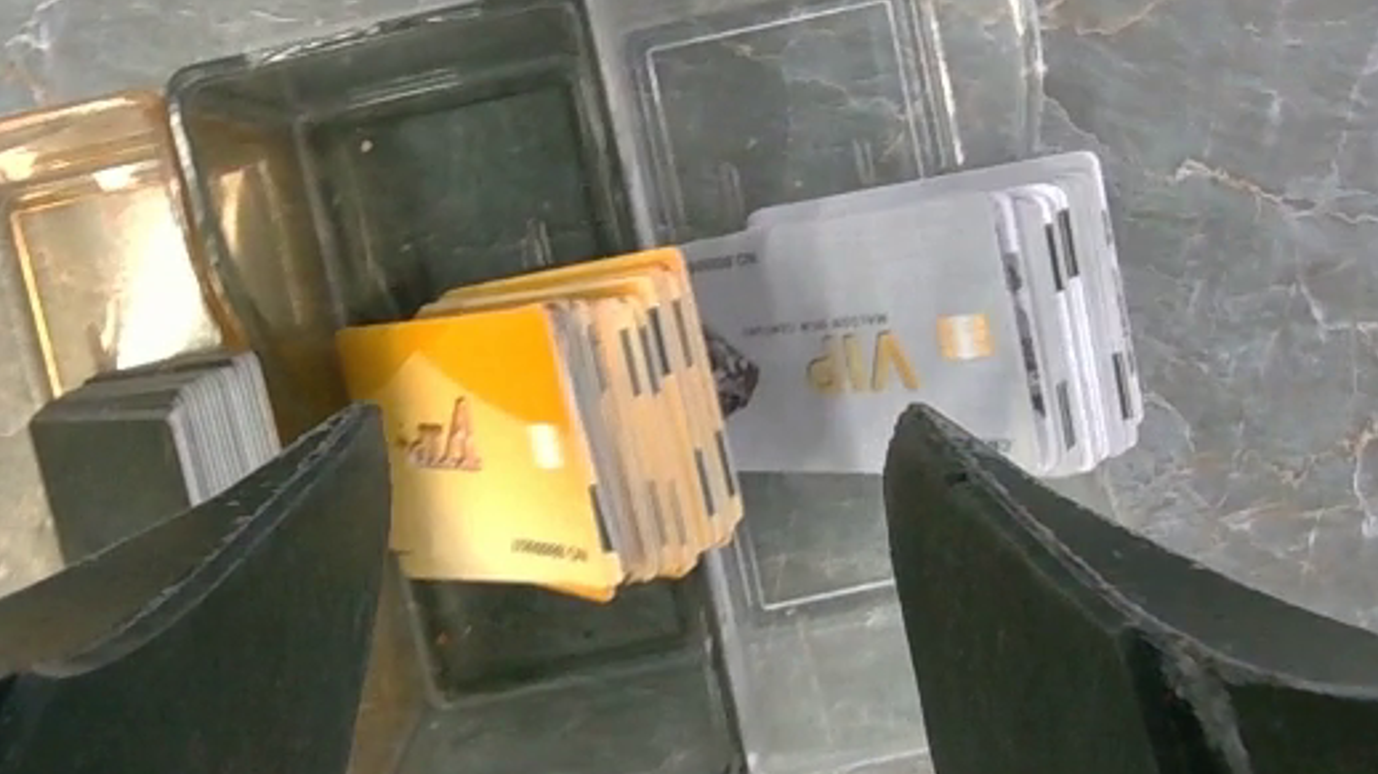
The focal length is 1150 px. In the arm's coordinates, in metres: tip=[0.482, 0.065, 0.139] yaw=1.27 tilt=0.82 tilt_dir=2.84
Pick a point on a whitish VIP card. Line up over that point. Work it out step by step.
Whitish VIP card: at (855, 304)
Where the gripper would land: (639, 364)
Gap right in the image: about 0.044 m
Gap up in the image: about 0.010 m
Image right, in the arm's axes = (cos(yaw), sin(yaw)) = (cos(1.27), sin(1.27)) = (0.296, 0.955)
Image up, in the arm's axes = (-sin(yaw), cos(yaw)) = (-0.955, 0.296)
Move = gap right * image right + gap up * image up = 0.044 * (0.296, 0.955) + 0.010 * (-0.955, 0.296) = (0.003, 0.045) m
Target = tip + move = (0.482, 0.065) + (0.003, 0.045) = (0.485, 0.110) m
Distance to move = sqrt(0.003^2 + 0.045^2) = 0.045 m
Lined up before moving (within 0.02 m)? 0.045 >= 0.02, so no
